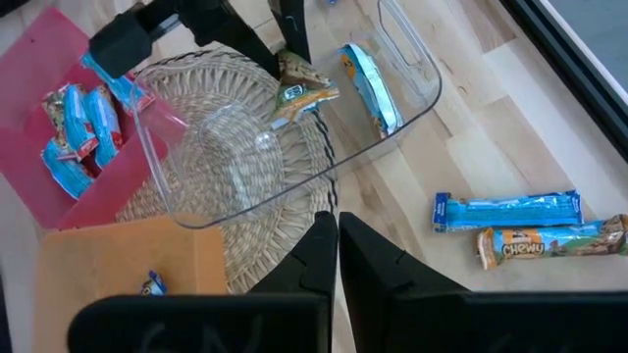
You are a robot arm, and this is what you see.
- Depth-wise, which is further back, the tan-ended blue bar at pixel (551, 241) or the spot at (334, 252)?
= tan-ended blue bar at pixel (551, 241)
